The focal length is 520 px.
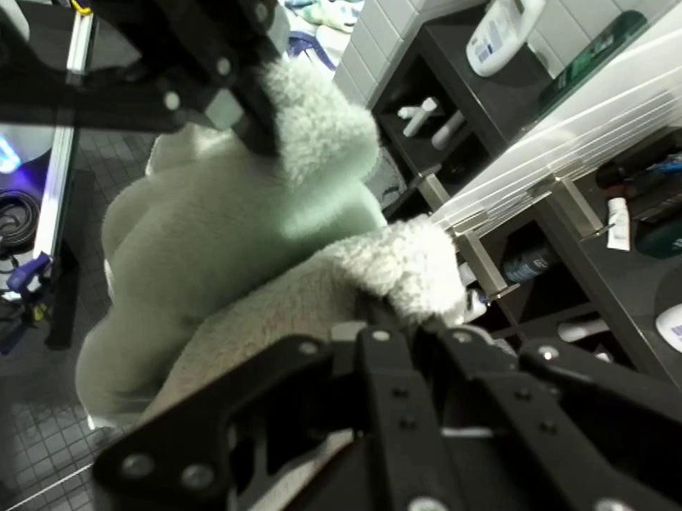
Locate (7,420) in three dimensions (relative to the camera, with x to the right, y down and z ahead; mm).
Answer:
(-953, 473, 1420)

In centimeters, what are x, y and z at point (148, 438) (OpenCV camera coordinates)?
(-3.3, 3.1, 8.7)

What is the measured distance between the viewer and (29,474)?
1.393 meters

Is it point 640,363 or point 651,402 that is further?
point 640,363

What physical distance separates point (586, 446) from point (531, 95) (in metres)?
1.108

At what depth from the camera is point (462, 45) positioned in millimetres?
1075

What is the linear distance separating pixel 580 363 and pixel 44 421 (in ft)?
5.499

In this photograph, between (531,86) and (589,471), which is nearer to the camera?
(589,471)

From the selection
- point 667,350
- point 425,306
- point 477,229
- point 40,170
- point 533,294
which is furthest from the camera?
point 533,294

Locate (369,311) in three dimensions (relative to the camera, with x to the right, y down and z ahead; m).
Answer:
(0.008, 0.016, 0.152)

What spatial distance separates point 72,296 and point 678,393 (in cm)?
171.0

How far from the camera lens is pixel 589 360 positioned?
0.119m

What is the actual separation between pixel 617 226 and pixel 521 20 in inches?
16.72

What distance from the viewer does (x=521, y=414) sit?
0.093 m

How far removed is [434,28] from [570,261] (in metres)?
0.537

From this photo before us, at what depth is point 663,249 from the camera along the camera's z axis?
40.10 inches

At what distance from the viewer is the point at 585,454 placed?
0.267ft

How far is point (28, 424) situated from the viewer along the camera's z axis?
1.433 m

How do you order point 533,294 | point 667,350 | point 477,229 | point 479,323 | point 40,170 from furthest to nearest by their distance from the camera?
1. point 479,323
2. point 533,294
3. point 667,350
4. point 40,170
5. point 477,229

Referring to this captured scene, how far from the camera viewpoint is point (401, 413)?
0.092m

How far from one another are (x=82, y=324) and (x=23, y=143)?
0.837 m

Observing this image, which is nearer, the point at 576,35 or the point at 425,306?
the point at 425,306

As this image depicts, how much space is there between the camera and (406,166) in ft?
4.424
